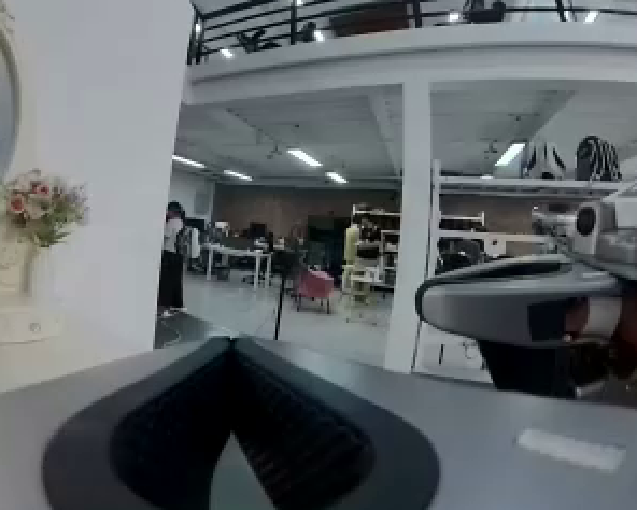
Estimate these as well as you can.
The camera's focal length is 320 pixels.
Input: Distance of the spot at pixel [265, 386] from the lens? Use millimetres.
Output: About 90 millimetres
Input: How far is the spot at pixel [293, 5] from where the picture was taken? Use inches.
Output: About 112.7 inches
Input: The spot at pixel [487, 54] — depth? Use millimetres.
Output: About 2372 millimetres
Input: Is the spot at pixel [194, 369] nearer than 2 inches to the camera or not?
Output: Nope
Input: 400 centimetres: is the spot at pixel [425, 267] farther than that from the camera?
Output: Nope
